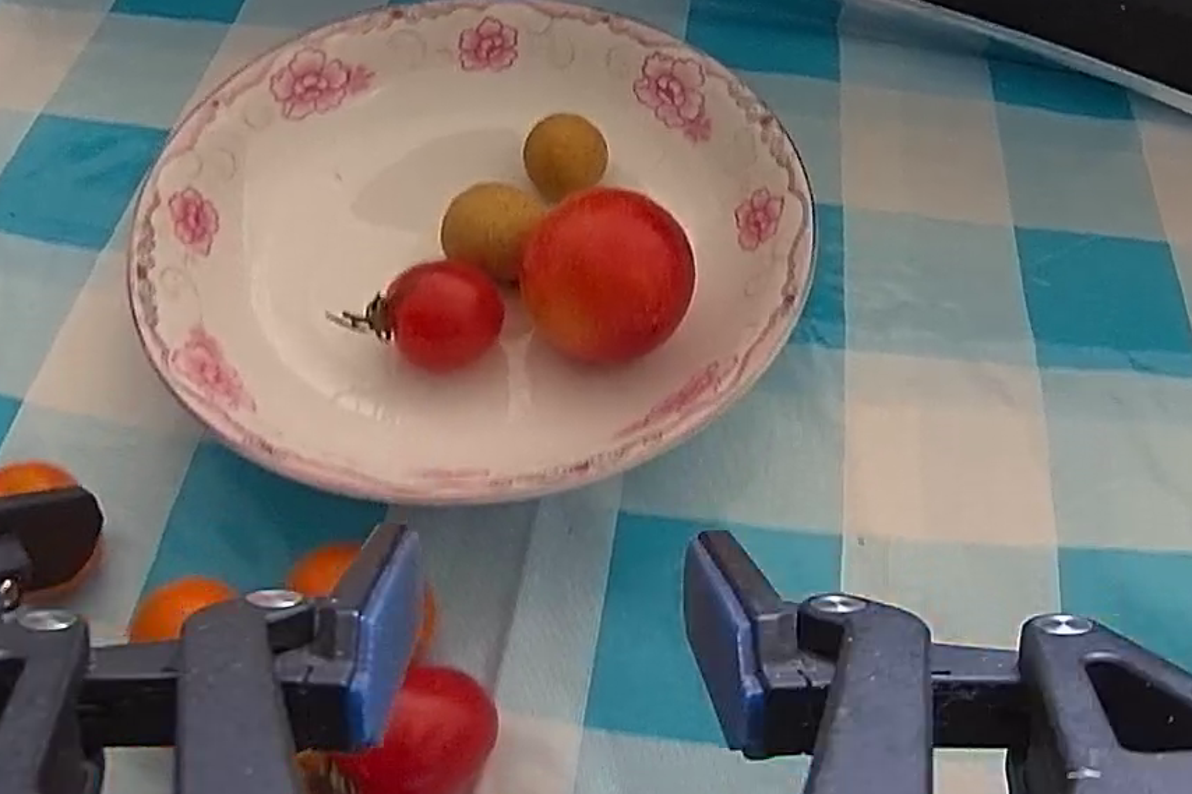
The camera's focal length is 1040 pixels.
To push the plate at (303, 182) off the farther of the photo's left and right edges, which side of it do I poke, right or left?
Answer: left
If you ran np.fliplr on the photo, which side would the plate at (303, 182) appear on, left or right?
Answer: right
